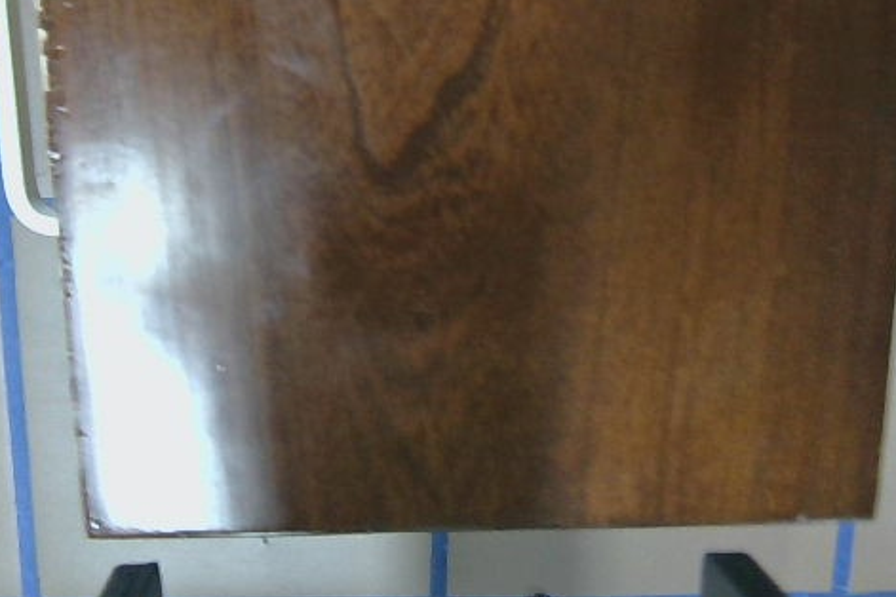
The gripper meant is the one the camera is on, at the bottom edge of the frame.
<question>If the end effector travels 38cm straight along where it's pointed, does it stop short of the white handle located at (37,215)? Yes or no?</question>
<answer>No.</answer>
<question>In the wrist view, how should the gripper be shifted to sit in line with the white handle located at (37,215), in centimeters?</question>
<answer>13.1cm to the left, 5.6cm up.</answer>
